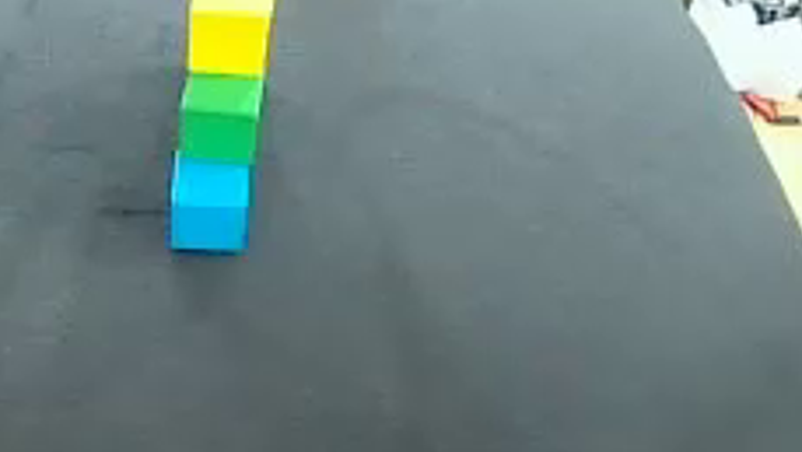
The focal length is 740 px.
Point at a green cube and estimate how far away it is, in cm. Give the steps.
Location: (222, 106)
Edge pixels: (216, 157), (224, 74)
Size in the image = √((224 - 216)² + (157 - 74)²) = 83 px
Real size ≈ 3.3 cm
Depth = focal length · real size / size in the image = 740 · 3.3 / 83 = 29.4 cm
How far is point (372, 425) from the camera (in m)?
0.278
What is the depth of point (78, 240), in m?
0.304
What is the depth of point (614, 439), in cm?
29.1
